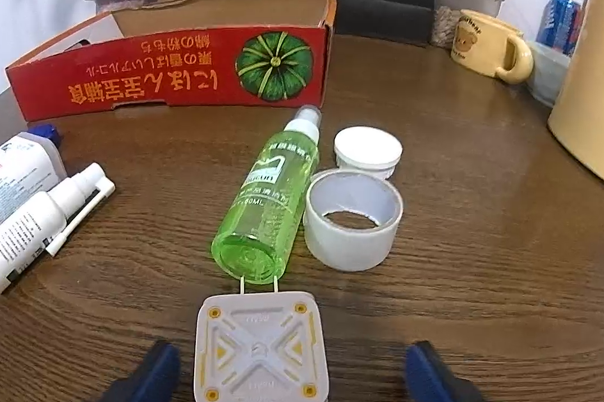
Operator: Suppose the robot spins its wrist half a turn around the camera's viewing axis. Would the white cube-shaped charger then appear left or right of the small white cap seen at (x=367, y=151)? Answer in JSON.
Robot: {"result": "right"}
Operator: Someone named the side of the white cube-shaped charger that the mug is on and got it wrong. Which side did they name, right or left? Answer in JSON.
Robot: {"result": "left"}
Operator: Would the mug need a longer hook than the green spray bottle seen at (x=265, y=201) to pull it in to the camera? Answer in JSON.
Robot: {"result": "yes"}
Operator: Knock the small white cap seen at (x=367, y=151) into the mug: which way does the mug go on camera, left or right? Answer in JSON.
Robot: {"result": "right"}
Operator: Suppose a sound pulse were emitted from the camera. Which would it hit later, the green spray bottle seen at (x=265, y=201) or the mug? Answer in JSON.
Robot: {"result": "the mug"}
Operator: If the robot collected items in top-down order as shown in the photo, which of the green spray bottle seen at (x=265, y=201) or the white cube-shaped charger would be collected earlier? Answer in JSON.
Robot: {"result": "the green spray bottle"}
